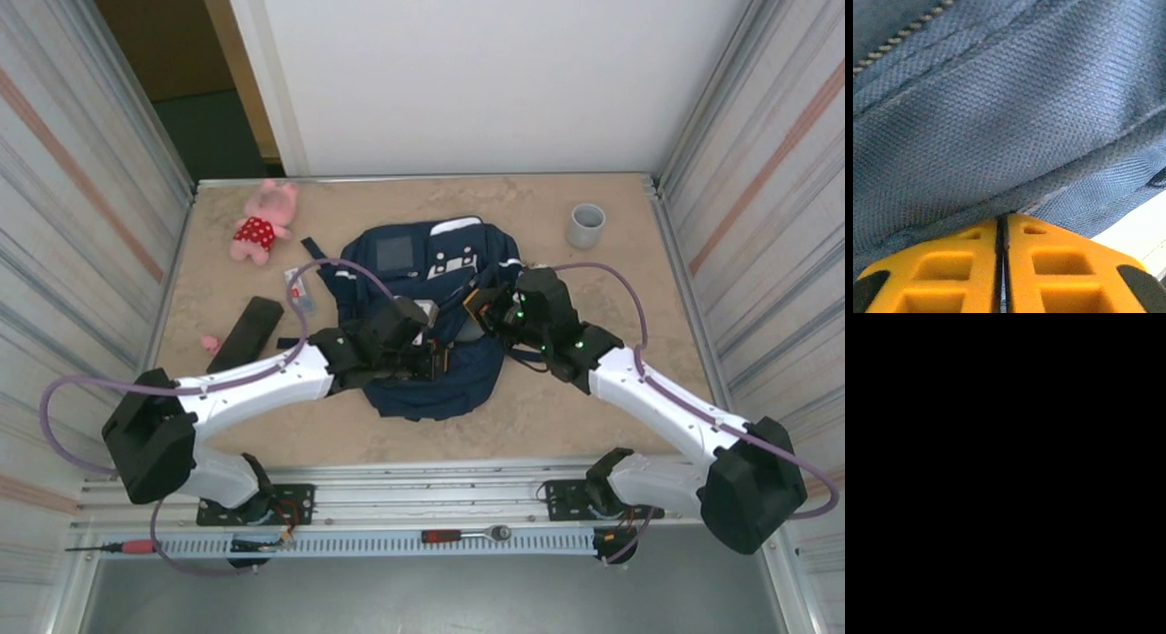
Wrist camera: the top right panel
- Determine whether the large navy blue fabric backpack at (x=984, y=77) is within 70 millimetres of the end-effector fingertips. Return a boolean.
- True
